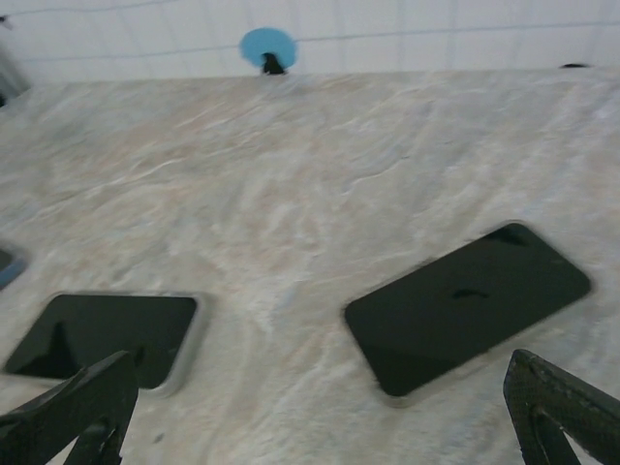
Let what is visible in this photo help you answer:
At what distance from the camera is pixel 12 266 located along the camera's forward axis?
0.354m

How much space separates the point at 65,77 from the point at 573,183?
2.741 ft

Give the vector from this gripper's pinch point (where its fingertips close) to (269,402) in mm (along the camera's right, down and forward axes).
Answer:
(-29, 68, 135)

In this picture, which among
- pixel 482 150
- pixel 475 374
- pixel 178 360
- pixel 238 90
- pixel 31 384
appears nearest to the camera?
pixel 475 374

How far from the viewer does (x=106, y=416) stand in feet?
0.270

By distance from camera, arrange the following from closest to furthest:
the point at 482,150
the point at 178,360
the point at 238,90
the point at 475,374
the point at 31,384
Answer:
1. the point at 475,374
2. the point at 178,360
3. the point at 31,384
4. the point at 482,150
5. the point at 238,90

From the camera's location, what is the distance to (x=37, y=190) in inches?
18.03

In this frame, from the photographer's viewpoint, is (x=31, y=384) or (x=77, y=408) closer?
(x=77, y=408)

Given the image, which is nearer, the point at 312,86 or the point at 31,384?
the point at 31,384

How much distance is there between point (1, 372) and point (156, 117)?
1.192 ft

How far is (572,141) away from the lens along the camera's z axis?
0.329m

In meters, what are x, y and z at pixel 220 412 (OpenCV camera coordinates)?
(-0.057, 0.110, 0.232)

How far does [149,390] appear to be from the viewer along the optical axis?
0.236 meters

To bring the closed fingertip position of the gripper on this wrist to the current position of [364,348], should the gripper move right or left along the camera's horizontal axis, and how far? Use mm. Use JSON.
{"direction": "right", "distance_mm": 29}

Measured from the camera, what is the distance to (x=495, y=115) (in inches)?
14.78

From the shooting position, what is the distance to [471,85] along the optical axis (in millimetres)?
421

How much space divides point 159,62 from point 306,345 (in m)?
0.565

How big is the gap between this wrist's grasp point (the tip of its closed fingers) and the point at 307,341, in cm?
16.2

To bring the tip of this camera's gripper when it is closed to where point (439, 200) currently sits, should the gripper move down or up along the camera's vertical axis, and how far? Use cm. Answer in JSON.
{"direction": "up", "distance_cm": 6.2}

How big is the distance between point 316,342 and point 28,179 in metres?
0.455

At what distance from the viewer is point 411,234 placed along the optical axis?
295mm

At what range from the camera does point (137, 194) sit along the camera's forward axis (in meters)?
0.408

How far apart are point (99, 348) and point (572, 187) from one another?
376 millimetres

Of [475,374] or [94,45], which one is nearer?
[475,374]

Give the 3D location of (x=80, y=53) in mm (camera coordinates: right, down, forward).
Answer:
(-408, -314, 657)

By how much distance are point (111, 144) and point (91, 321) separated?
0.296 metres

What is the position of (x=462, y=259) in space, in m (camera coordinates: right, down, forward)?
(0.101, 0.018, 0.257)
